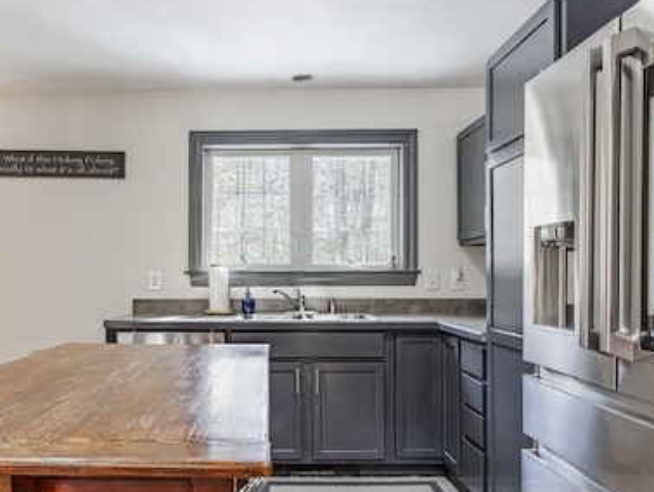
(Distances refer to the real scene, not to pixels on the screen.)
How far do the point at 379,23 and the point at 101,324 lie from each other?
2529mm

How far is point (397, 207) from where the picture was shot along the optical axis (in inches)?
156

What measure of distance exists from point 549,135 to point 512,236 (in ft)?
2.16

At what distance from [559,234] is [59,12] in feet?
8.05

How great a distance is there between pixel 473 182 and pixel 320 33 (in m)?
1.31

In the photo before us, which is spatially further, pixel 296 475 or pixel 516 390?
pixel 296 475

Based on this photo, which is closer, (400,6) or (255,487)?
(255,487)

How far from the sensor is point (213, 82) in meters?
3.66

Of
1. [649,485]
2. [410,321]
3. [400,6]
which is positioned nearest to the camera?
[649,485]

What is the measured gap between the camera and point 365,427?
3.17 m

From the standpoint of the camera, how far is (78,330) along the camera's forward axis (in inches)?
143

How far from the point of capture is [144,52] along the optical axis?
3.16m

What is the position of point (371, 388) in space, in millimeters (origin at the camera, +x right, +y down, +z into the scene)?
(241, 813, 3191)

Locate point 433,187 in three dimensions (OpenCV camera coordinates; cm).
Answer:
(70, -38, 391)

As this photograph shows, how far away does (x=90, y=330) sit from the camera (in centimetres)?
363

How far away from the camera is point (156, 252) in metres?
3.71

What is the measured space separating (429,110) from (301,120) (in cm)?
86

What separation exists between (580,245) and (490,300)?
3.55ft

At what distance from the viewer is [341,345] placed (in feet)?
10.5

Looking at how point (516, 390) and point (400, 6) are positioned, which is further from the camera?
point (400, 6)

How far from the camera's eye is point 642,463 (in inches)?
49.7

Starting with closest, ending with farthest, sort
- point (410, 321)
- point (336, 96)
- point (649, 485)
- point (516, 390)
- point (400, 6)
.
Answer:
point (649, 485), point (516, 390), point (400, 6), point (410, 321), point (336, 96)

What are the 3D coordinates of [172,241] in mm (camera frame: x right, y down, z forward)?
(-1055, -28, 3722)
